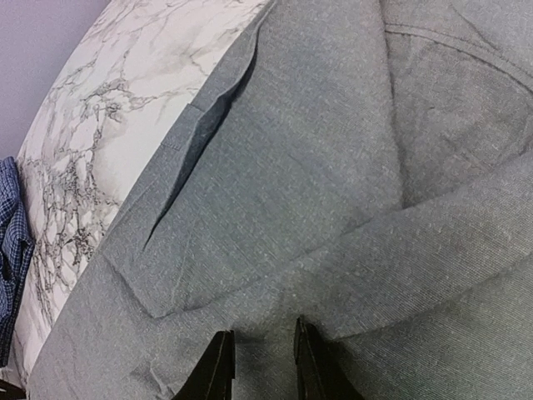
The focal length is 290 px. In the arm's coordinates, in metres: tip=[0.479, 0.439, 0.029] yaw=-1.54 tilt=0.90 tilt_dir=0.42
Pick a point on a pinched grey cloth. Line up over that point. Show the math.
Pinched grey cloth: at (341, 182)
Spot straight below the gripper: (282, 337)
Error right in the image ≈ 0.030 m
Error up in the image ≈ 0.065 m
Image right, in the arm's axes = (cos(yaw), sin(yaw)) = (cos(-1.54), sin(-1.54)) = (0.031, -1.000)
Image up, in the arm's axes = (-sin(yaw), cos(yaw)) = (1.000, 0.031)
Move = error right × image right + error up × image up = 0.030 × (0.031, -1.000) + 0.065 × (1.000, 0.031) = (0.066, -0.028) m
New position = tip + move = (0.479, 0.439) + (0.066, -0.028) = (0.545, 0.411) m
Distance to move = √(0.066² + (-0.028)²) = 0.072 m
Lined up to begin with (within 0.02 m)? 0.072 ≥ 0.02, so no
